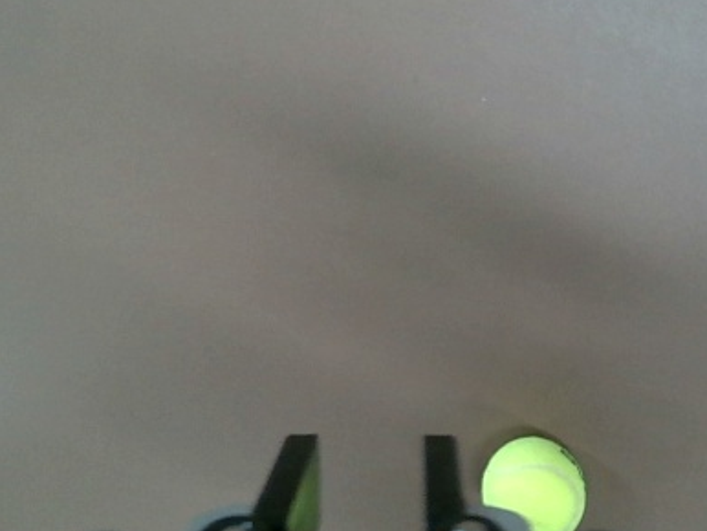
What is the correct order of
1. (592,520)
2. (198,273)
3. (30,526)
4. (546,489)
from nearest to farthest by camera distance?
(546,489) → (592,520) → (198,273) → (30,526)

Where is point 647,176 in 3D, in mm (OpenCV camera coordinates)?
(178, -54, 414)

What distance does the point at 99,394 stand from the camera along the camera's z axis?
1.920 ft

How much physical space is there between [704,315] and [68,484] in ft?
1.67

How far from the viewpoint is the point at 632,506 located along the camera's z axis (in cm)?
46.9

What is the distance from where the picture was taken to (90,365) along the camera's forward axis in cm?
58.1

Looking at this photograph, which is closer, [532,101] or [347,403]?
[532,101]

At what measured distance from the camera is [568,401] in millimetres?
465

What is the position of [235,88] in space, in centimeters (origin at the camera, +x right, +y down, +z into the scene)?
(-8.0, -12.1, 48.5)

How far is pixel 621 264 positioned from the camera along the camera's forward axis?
43.2 cm

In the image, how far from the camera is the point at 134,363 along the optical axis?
0.57 metres

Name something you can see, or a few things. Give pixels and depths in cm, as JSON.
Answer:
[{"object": "ball", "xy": [533, 487], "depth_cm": 43.8}]

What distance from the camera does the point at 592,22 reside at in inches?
15.81

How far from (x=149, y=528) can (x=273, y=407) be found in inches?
6.36

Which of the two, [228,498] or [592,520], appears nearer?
[592,520]

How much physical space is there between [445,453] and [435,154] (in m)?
0.30

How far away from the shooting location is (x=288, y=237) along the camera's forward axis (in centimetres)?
50.0

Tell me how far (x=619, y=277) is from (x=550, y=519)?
155 millimetres
